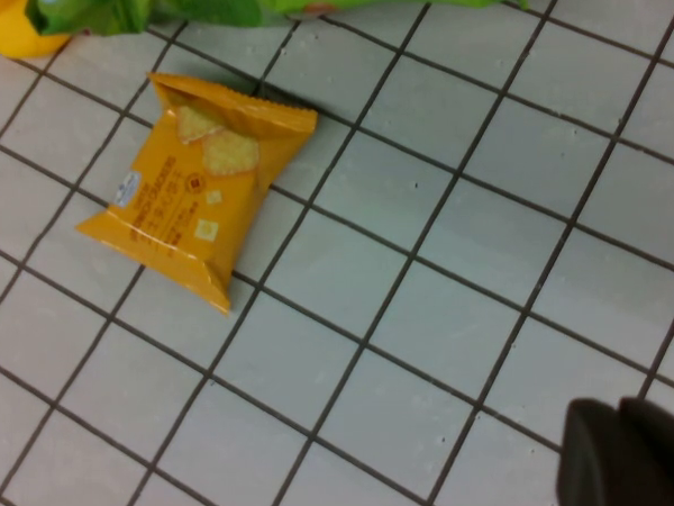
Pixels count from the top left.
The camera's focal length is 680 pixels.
### Under 23 cm from the camera, the surface at [136, 37]? Reply YES or NO.
NO

### How do the surface at [600, 376] and the surface at [194, 57] compare, which is closer to the camera?
surface at [600, 376]

### What distance is the crackers at [199, 184] from the camera at in centimetres?
25.6

